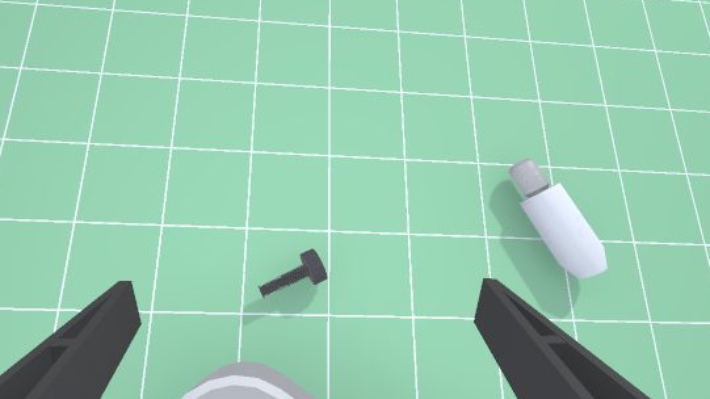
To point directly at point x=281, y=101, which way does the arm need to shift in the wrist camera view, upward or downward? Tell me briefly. Should be up.
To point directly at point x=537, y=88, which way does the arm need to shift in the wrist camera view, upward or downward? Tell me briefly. Should be up.
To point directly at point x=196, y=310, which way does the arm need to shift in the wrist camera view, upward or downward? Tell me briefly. Should be down.
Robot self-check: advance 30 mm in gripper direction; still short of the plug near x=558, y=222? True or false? true
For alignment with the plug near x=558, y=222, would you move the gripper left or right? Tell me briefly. Should be right.
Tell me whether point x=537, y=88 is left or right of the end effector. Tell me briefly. The answer is right.
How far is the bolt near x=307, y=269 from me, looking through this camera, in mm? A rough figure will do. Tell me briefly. Around 132 mm.
